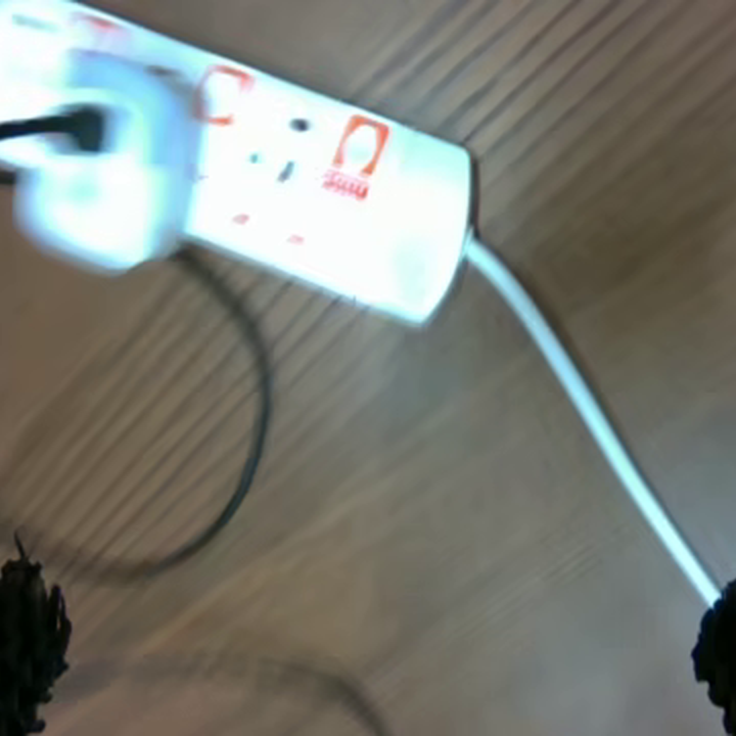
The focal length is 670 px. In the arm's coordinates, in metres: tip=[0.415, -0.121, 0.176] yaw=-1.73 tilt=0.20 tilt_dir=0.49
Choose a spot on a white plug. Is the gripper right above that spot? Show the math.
White plug: pixel (103, 197)
Where the gripper would land: (455, 330)
Error right in the image ≈ -0.115 m
Error up in the image ≈ 0.053 m
Image right, in the arm's axes = (cos(yaw), sin(yaw)) = (cos(-1.73), sin(-1.73)) = (-0.159, -0.987)
Image up, in the arm's axes = (-sin(yaw), cos(yaw)) = (0.987, -0.159)
Move = error right × image right + error up × image up = -0.115 × (-0.159, -0.987) + 0.053 × (0.987, -0.159) = (0.071, 0.105) m
Target = tip + move = (0.415, -0.121) + (0.071, 0.105) = (0.486, -0.016) m
Length of the move = √(0.071² + 0.105²) = 0.127 m
Lined up (within 0.02 m)? 0.127 ≥ 0.02, so no
